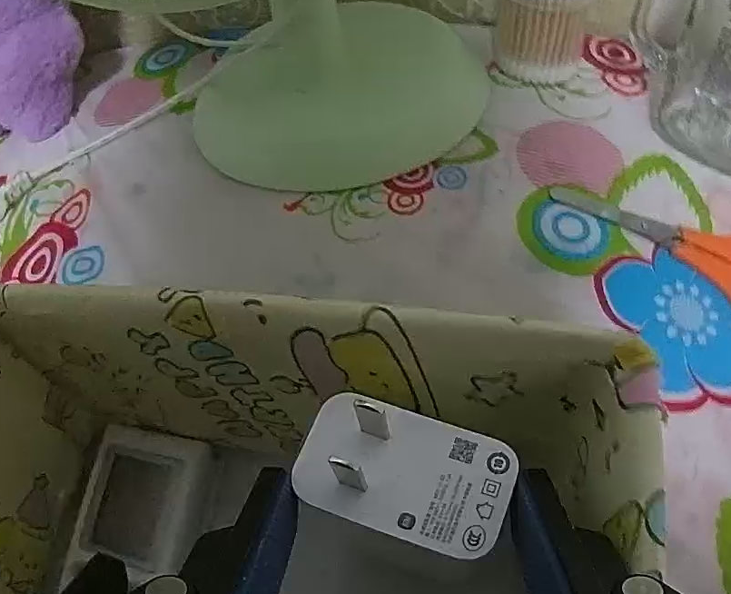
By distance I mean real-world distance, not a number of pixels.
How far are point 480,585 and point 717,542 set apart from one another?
0.306 feet

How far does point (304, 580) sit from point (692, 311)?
19.5 cm

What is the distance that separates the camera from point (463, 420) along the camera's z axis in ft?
0.451

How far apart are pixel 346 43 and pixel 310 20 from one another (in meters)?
0.046

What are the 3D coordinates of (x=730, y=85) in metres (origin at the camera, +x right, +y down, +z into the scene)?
(0.176, -0.108, 0.218)

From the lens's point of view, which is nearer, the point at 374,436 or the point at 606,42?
the point at 374,436

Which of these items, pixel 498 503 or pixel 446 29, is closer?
pixel 498 503

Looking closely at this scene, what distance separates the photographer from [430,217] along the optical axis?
26.0cm

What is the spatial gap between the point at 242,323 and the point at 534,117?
234 millimetres

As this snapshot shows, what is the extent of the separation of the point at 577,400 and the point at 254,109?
24.1 cm

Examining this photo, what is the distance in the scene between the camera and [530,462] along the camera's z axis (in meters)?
0.151

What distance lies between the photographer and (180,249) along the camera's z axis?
10.56 inches

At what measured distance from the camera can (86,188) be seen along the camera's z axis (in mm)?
306

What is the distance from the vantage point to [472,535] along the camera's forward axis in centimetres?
10.4

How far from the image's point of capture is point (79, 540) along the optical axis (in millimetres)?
163

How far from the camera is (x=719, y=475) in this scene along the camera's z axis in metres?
0.177

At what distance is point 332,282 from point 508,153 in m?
0.118

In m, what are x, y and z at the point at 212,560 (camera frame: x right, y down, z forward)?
(-0.027, 0.044, 0.084)

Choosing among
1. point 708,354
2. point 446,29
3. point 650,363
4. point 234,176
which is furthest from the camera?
point 446,29

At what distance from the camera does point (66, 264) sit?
0.894 feet

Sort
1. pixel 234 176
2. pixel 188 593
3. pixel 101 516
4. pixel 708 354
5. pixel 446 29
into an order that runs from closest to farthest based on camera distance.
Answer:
pixel 188 593
pixel 101 516
pixel 708 354
pixel 234 176
pixel 446 29

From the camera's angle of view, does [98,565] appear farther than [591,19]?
No

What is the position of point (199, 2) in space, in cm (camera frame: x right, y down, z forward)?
(-6.7, -11.8, 19.4)
